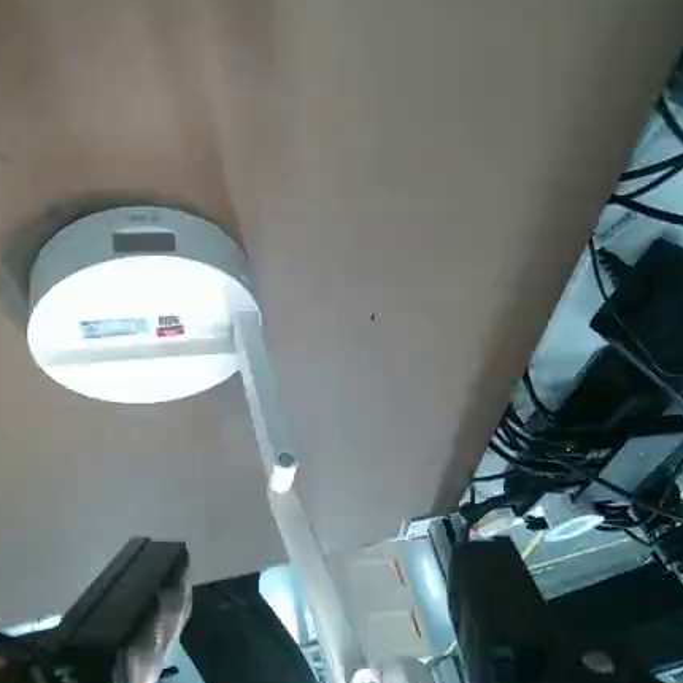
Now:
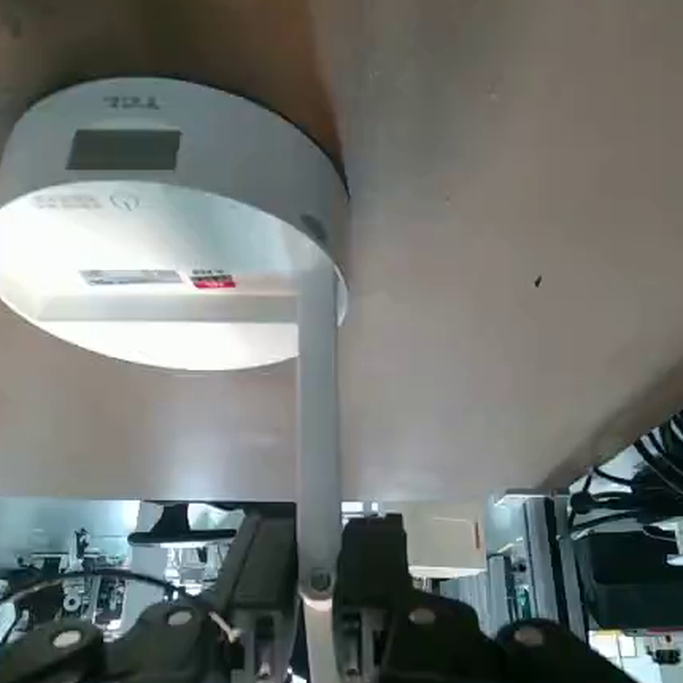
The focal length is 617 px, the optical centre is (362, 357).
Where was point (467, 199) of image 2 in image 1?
[315, 269]
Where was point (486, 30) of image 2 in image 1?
[302, 178]
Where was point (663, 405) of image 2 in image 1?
[493, 403]
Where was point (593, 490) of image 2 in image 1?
[478, 500]
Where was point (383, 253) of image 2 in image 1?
[271, 313]
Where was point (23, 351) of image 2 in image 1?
[11, 445]
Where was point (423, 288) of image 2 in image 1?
[301, 335]
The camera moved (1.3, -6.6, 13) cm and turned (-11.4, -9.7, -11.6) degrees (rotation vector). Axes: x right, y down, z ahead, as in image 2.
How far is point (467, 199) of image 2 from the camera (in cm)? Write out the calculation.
Same point in image 1: (315, 269)
Lens distortion: small
Corrected for the turn = (315, 269) rotated by (11.4, 9.7, 11.6) degrees = (452, 141)
Parallax in y = 141 − 199 = -58 px
Pixels from centre = 141 − 357 = -216 px
Depth = (focal length × move down − pixels from centre × move ahead) / parallax = (617 × (-6.6) − (-216) × 13) / (-58) = (-4072.2 − (-2808)) / (-58) = -1264.2 / (-58) = 21.8 cm
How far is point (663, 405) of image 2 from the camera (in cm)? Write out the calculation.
Same point in image 1: (493, 403)
Lens distortion: small
Corrected for the turn = (493, 403) rotated by (11.4, 9.7, 11.6) degrees = (607, 317)
Parallax in y = 317 − 405 = -88 px
Pixels from centre = 317 − 357 = -40 px
Depth = (focal length × move down − pixels from centre × move ahead) / parallax = (617 × (-6.6) − (-40) × 13) / (-88) = (-4072.2 − (-520)) / (-88) = -3552.2 / (-88) = 40.4 cm
